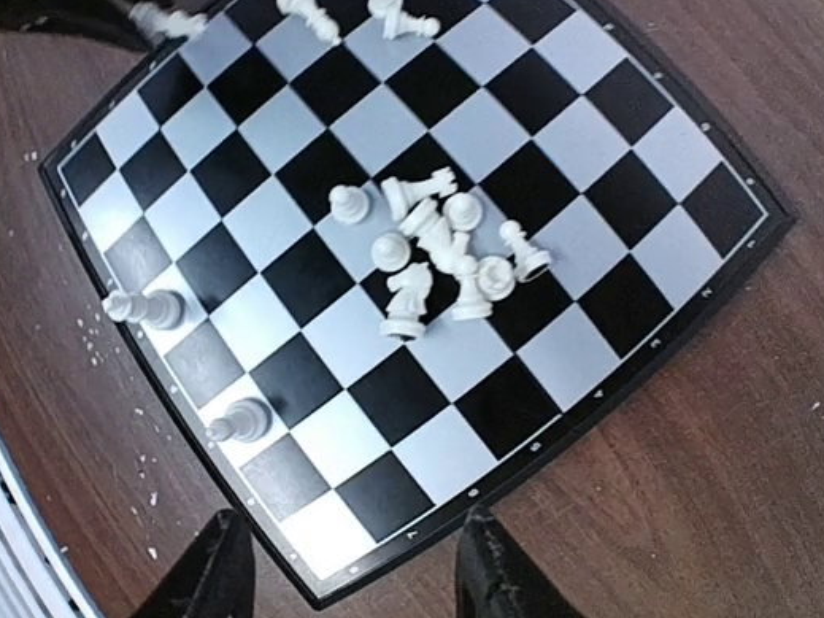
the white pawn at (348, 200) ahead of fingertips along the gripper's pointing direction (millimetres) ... 143
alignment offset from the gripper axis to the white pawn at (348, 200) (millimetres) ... 1 left, 16 up
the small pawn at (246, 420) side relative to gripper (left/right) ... left
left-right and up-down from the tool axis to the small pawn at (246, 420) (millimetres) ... 44 left, 72 down
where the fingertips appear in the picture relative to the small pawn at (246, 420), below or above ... below
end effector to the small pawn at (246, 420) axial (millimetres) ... 111
